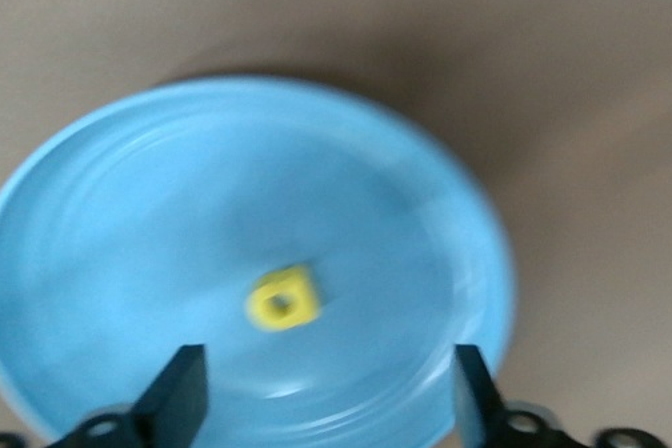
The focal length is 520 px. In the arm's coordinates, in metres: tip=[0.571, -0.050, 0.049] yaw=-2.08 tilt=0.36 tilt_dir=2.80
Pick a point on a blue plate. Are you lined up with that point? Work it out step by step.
Blue plate: pixel (92, 202)
Where the gripper would land: (328, 272)
Gap right in the image: about -0.084 m
Gap up in the image: about 0.038 m
Image right, in the arm's axes = (cos(yaw), sin(yaw)) = (cos(-2.08), sin(-2.08)) = (-0.487, -0.873)
Image up, in the arm's axes = (-sin(yaw), cos(yaw)) = (0.873, -0.487)
Move = gap right * image right + gap up * image up = -0.084 * (-0.487, -0.873) + 0.038 * (0.873, -0.487) = (0.074, 0.055) m
Goal = tip + move = (0.571, -0.050) + (0.074, 0.055) = (0.645, 0.005) m
Length of the move = sqrt(0.074^2 + 0.055^2) = 0.092 m
Lined up (within 0.02 m)? 0.092 >= 0.02, so no
